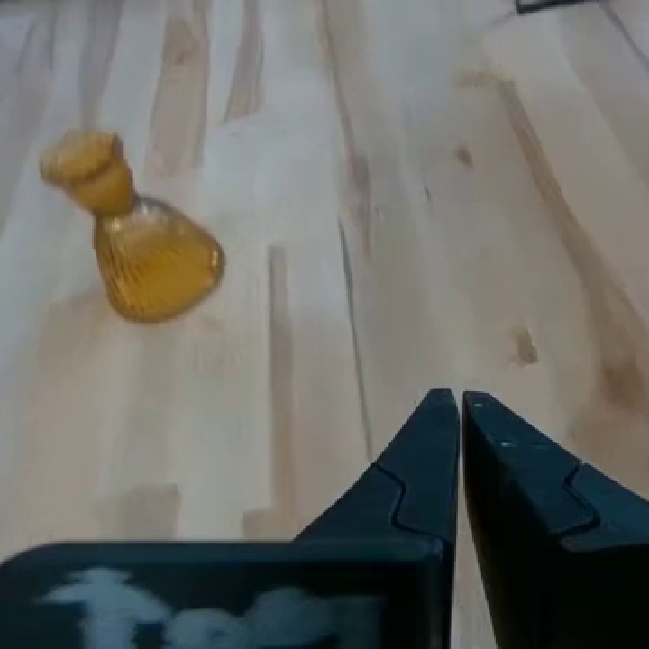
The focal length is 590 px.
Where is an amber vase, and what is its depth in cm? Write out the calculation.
Location: (157, 253)
Endpoints: (48, 152), (193, 305)
Size in pixels = √((193 - 48)² + (305 - 152)²) = 211 px
Physical size ≈ 10.0 cm
Depth = focal length · physical size / size in pixels = 590 · 10.0 / 211 = 28.0 cm
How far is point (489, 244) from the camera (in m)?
0.326
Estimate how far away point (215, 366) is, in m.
0.303
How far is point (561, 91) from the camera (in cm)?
39.4
